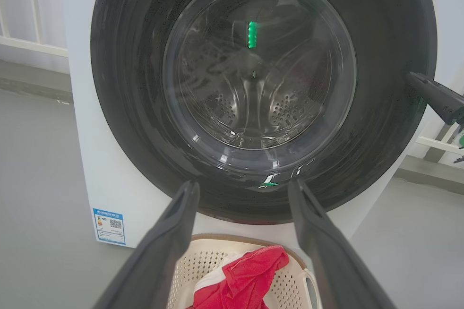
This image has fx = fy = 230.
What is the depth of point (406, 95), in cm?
30.8
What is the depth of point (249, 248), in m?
0.51
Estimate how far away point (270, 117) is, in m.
0.41
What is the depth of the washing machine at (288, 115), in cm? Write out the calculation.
Actual size: about 59.9 cm
Edges: (75, 115), (432, 115)
Size in pixels = 432 - 75 = 357 px
Distance = focal length * actual size / size in pixels = 230 * 59.9 / 357 = 38.6 cm
